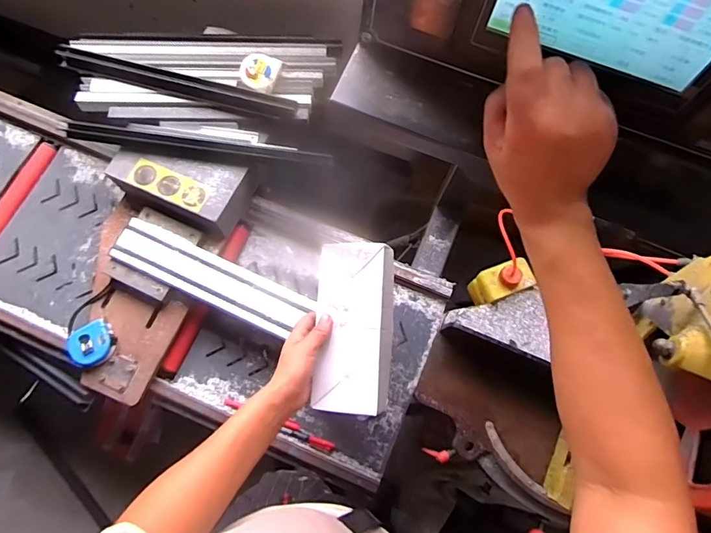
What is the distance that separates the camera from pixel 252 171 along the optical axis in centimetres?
80.3

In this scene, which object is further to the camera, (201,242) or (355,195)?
(355,195)

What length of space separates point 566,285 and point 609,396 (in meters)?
0.09

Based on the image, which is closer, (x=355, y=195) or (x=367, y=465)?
(x=367, y=465)

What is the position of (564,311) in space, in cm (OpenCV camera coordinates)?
(16.2, 3.5, 34.4)

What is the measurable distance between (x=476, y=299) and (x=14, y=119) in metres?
1.01

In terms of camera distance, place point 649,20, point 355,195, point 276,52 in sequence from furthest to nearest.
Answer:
point 355,195, point 276,52, point 649,20

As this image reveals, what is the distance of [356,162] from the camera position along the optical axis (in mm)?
1079

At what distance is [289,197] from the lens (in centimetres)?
105.4

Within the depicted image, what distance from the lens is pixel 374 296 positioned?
57.3 centimetres

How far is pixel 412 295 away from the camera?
83.2 centimetres

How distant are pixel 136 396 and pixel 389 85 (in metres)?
0.65

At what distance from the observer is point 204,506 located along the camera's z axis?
469 millimetres

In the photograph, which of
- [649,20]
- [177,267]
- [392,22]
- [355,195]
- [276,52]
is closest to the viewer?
[649,20]

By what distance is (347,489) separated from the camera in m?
0.73

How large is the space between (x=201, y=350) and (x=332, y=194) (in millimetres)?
500

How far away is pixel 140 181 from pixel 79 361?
0.31 m

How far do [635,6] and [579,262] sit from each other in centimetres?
17.9

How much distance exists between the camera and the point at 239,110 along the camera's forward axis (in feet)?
2.63

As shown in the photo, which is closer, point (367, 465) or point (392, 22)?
point (392, 22)

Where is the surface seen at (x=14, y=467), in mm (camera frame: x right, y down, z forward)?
(-1048, 619, 1363)

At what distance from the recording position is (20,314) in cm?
81.6

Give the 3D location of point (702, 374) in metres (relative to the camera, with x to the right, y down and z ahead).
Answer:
(0.381, 0.118, 0.490)
